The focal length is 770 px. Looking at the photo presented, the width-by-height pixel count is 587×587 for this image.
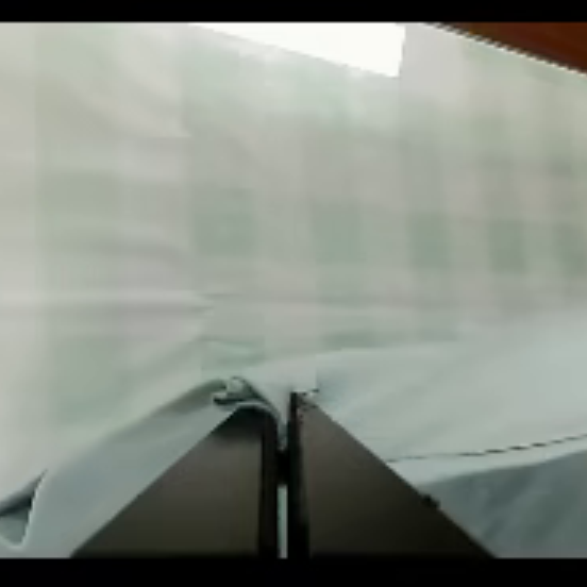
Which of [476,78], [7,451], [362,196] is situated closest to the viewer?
[7,451]

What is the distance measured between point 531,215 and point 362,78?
0.560 ft

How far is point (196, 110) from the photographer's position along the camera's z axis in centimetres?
41.5

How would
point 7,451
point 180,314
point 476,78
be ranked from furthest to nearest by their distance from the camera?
1. point 476,78
2. point 180,314
3. point 7,451

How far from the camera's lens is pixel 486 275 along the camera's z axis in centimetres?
52.5

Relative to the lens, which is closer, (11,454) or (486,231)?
(11,454)

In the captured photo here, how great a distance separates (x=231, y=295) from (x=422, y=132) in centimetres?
19.8

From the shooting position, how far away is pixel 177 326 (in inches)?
14.93

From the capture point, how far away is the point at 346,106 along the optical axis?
1.574 ft

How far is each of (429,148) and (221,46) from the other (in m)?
0.161

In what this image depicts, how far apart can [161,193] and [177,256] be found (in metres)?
0.034

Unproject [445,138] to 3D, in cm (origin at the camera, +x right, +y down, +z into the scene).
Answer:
(10.4, -10.6, 52.8)

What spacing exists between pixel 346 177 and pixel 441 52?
0.147 meters

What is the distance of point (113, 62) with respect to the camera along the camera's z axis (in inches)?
15.40

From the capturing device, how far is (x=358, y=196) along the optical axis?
47.0cm

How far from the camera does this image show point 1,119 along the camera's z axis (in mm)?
351

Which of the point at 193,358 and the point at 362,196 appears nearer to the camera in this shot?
the point at 193,358

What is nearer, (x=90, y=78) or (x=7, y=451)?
(x=7, y=451)

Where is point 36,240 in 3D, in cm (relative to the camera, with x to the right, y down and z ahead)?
(-11.7, -2.4, 34.8)

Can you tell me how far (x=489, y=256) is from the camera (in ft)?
1.741

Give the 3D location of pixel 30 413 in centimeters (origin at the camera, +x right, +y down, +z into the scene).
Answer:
(-11.3, 5.2, 32.9)

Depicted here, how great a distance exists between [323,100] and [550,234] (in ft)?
0.714

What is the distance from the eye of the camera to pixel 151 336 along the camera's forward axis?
1.214 feet
